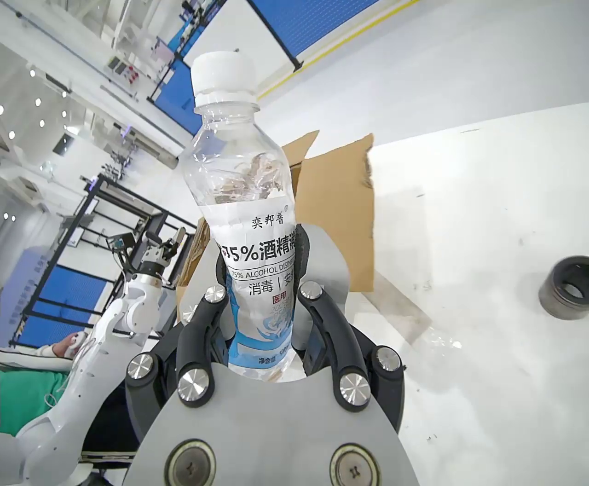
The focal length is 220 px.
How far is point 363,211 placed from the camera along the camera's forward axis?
27.4 cm

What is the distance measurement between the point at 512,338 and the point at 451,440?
0.14m

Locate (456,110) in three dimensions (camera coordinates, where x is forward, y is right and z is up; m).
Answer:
(1.110, 0.951, 0.692)

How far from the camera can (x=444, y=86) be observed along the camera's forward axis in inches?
47.97

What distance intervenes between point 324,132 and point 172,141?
393.8 centimetres

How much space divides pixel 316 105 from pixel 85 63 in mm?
4239

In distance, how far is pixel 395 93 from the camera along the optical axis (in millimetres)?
1454

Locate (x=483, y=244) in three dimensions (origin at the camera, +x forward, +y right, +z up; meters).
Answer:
(0.299, 0.292, -0.009)

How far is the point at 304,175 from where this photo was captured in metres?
0.37

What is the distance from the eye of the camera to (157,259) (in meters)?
0.56

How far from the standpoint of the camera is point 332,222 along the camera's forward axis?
0.983 feet

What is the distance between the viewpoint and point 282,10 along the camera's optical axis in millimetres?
2210

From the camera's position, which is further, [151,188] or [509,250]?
[151,188]

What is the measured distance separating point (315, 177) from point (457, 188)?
0.802 ft

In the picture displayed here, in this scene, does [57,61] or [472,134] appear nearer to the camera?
[472,134]

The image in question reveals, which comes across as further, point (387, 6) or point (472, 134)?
point (387, 6)

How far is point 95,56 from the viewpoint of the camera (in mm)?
3412
